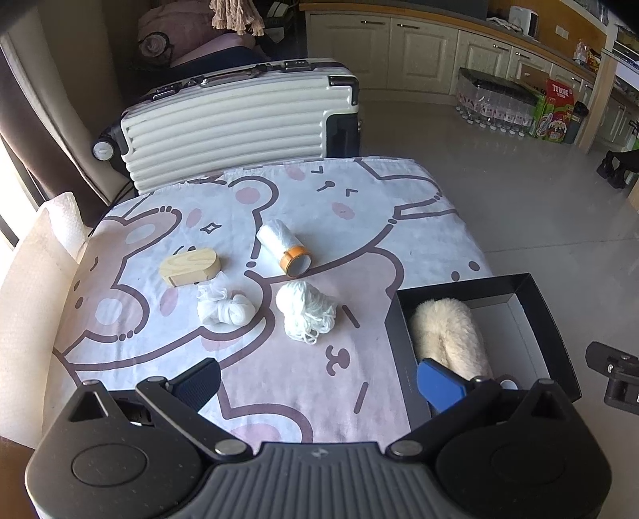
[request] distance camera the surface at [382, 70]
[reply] 105.8 cm
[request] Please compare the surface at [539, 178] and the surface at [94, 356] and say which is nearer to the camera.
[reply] the surface at [94, 356]
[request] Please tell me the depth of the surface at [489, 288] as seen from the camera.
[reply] 34.0 cm
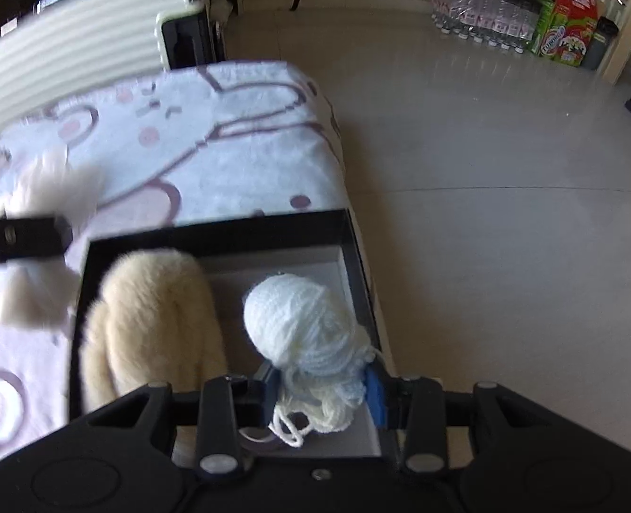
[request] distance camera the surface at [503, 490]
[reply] 4.2 cm
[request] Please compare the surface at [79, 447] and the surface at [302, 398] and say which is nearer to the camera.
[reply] the surface at [79, 447]
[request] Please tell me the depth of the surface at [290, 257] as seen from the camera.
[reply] 25.4 cm
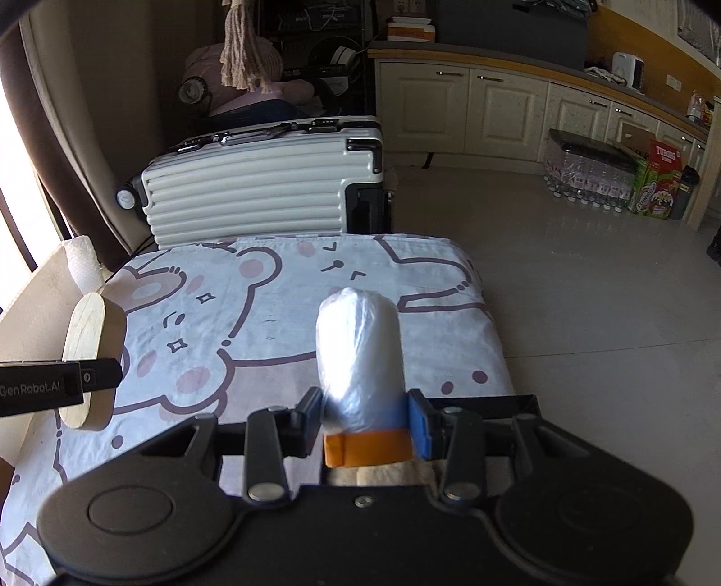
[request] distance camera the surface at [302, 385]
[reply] 32.1 cm
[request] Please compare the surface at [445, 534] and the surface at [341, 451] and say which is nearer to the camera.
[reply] the surface at [445, 534]
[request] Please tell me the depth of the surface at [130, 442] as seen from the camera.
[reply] 26.3 cm
